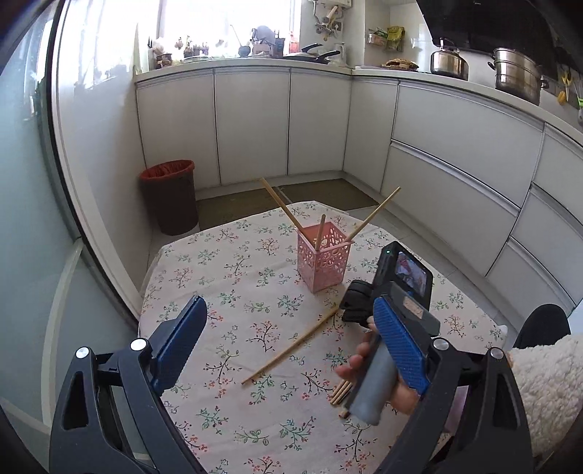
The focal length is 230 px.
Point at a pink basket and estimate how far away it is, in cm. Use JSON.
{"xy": [323, 269], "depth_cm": 37.8}
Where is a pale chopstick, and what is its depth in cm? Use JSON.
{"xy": [323, 321], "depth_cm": 35.5}
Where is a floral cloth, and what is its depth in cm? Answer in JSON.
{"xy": [278, 423], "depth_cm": 21.6}
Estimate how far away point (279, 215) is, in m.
0.587
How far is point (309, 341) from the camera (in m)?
0.325
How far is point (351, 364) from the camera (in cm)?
19.7
